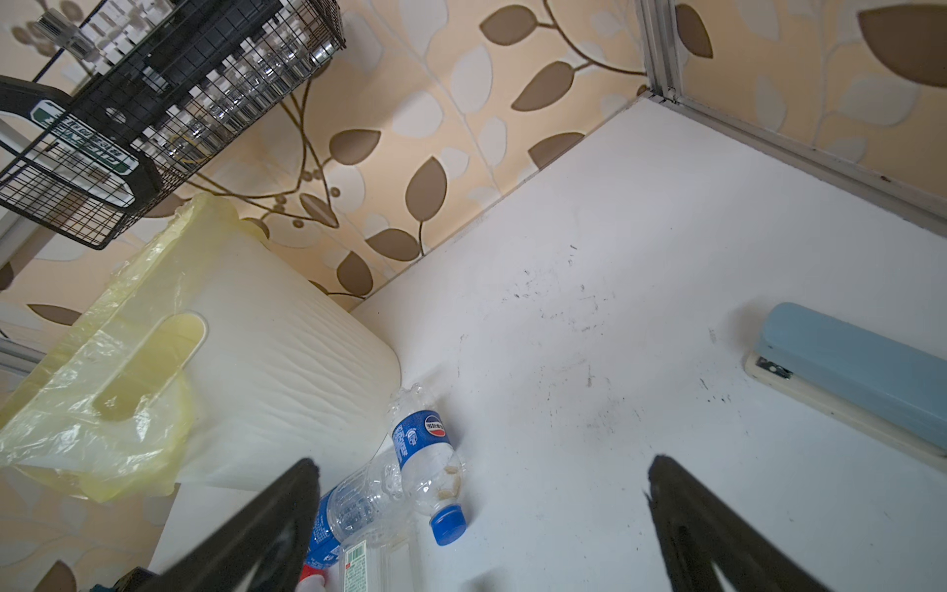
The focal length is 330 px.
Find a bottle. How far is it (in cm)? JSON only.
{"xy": [429, 461], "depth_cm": 33.1}
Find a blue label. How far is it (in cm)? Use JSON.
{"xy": [419, 432], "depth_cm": 35.1}
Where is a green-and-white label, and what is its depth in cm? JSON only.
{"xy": [113, 161], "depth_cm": 32.9}
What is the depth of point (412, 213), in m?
0.61
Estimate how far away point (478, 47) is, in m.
0.48
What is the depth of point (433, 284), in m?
0.57
